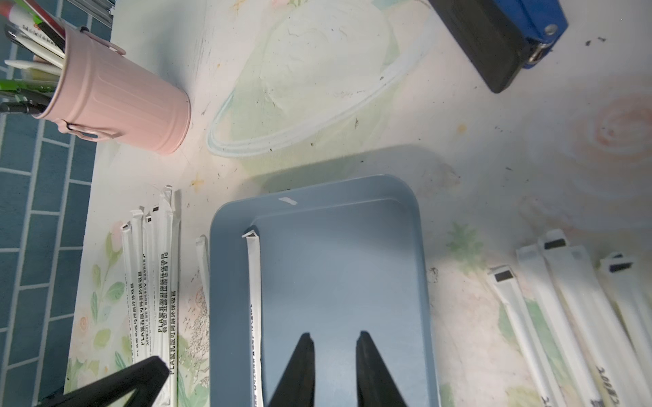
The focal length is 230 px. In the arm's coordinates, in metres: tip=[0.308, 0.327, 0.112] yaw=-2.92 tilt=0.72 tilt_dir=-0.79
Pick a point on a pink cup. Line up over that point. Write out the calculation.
Pink cup: at (112, 100)
Where the gripper would land: (382, 293)
Offset right in the image: about -0.259 m
Offset up in the image: about 0.175 m
Image right, in the arm's axes = (cos(yaw), sin(yaw)) = (cos(-2.92), sin(-2.92)) = (-0.976, -0.220)
Image up, in the arm's axes = (-sin(yaw), cos(yaw)) = (0.220, -0.976)
Move = offset right * image right + offset up * image up = -0.259 * (-0.976, -0.220) + 0.175 * (0.220, -0.976) = (0.291, -0.114) m
Target = tip + move = (0.308, 0.327) + (0.291, -0.114) = (0.599, 0.213) m
Length of the move = sqrt(0.291^2 + (-0.114)^2) = 0.313 m
Lined up to begin with (within 0.02 m)? 0.313 >= 0.02, so no
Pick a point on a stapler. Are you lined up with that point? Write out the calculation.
Stapler: at (506, 33)
Where the gripper would land: (382, 293)
Offset right in the image: about 0.086 m
Offset up in the image: about 0.155 m
Image right, in the arm's axes = (cos(yaw), sin(yaw)) = (cos(-2.92), sin(-2.92)) = (-0.976, -0.220)
Image up, in the arm's axes = (-sin(yaw), cos(yaw)) = (0.220, -0.976)
Move = offset right * image right + offset up * image up = 0.086 * (-0.976, -0.220) + 0.155 * (0.220, -0.976) = (-0.050, -0.170) m
Target = tip + move = (0.308, 0.327) + (-0.050, -0.170) = (0.258, 0.157) m
Length of the move = sqrt((-0.050)^2 + (-0.170)^2) = 0.177 m
Lined up (within 0.02 m)? 0.177 >= 0.02, so no
